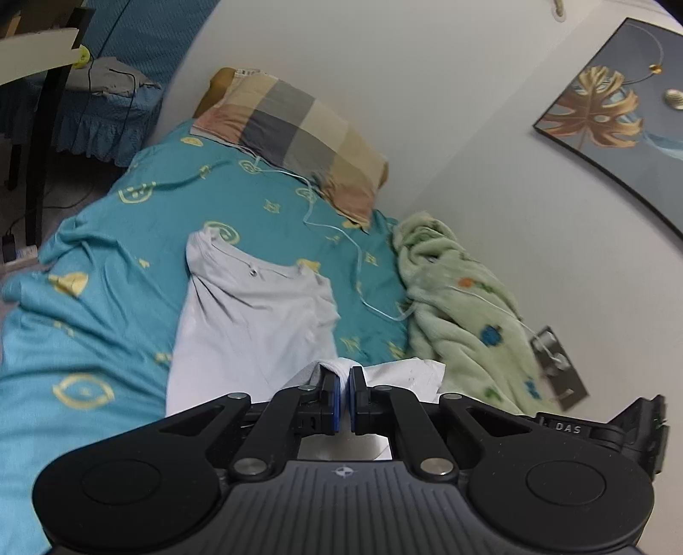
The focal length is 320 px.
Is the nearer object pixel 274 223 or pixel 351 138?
pixel 274 223

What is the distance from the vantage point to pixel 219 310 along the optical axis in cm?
42.5

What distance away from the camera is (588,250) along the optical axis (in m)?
0.76

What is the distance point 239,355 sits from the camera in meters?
0.40

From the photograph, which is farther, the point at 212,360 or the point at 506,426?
the point at 212,360

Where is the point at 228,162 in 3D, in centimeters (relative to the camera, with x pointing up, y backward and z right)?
(36.7, -76.6, -31.3)

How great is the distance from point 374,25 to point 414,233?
87.5 centimetres

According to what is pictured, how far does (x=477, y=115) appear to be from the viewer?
1.22 m

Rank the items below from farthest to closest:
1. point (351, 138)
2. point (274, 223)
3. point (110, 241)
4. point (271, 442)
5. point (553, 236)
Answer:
point (351, 138) → point (553, 236) → point (274, 223) → point (110, 241) → point (271, 442)

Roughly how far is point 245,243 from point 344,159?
2.145 feet

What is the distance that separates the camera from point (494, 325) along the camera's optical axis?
0.62 m

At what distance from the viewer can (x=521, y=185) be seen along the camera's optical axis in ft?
3.40

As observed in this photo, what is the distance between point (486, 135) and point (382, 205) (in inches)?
24.43

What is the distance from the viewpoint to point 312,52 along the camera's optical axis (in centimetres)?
96.6

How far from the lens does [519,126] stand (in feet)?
3.54

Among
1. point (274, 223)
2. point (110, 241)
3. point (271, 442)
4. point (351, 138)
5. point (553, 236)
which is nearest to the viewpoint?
point (271, 442)

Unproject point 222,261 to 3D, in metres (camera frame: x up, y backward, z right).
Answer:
(0.060, -0.489, -0.197)

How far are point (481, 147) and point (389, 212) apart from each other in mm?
562

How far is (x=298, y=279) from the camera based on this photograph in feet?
1.93

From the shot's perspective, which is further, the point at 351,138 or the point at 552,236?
the point at 351,138

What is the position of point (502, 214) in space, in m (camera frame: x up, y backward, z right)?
(0.323, -1.086, 0.603)

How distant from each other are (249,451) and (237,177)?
2.651 ft

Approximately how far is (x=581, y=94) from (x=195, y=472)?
1505mm
